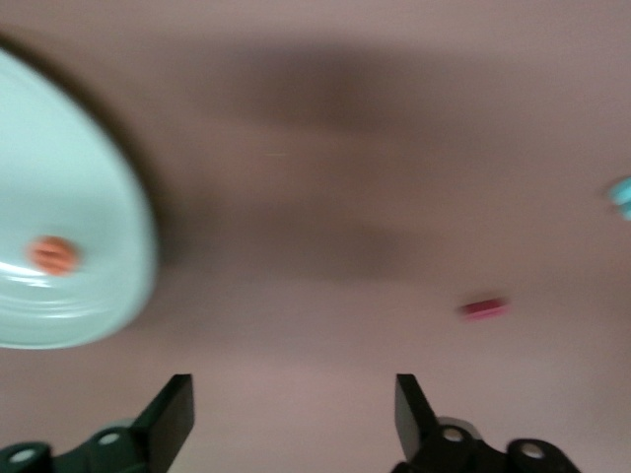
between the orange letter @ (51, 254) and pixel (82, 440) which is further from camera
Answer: pixel (82, 440)
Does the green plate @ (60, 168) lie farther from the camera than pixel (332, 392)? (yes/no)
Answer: no
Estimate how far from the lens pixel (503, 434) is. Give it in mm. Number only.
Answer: 347
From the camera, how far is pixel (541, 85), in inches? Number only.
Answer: 7.4
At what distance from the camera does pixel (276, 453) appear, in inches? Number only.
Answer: 14.5
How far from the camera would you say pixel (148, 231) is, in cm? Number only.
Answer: 20.5
